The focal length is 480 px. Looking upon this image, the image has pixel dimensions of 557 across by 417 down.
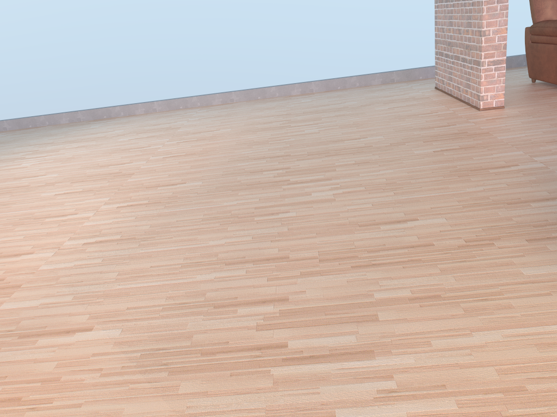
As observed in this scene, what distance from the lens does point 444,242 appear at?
6.60 feet

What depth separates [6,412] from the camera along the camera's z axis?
54.7 inches

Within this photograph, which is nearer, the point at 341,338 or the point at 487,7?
the point at 341,338

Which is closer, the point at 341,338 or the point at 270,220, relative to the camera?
the point at 341,338

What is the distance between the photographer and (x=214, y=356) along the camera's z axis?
4.94 ft

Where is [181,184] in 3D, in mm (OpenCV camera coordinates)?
(-653, -159, 3242)

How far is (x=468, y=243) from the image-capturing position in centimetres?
198

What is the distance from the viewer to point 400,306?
1.63m

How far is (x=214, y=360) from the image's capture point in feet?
4.88

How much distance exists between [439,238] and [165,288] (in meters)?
1.16

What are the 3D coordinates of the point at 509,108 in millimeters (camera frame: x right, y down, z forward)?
(1966, -853, 4098)

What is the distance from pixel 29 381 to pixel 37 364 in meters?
0.08

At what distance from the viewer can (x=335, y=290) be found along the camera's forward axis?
1772 mm

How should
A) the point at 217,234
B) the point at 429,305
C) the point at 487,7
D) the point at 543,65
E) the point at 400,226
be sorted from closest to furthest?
1. the point at 429,305
2. the point at 400,226
3. the point at 217,234
4. the point at 487,7
5. the point at 543,65

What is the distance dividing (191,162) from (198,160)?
0.18 ft

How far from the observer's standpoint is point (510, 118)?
12.4ft

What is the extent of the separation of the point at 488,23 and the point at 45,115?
218 inches

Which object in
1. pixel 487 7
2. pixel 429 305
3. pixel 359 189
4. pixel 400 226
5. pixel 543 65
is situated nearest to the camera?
pixel 429 305

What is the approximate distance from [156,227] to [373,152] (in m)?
1.63

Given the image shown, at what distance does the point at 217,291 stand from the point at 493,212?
131 centimetres

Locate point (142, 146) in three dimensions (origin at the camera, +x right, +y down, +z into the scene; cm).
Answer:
(-128, -59, 455)

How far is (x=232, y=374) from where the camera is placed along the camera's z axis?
1.42m

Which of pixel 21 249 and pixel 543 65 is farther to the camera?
pixel 543 65
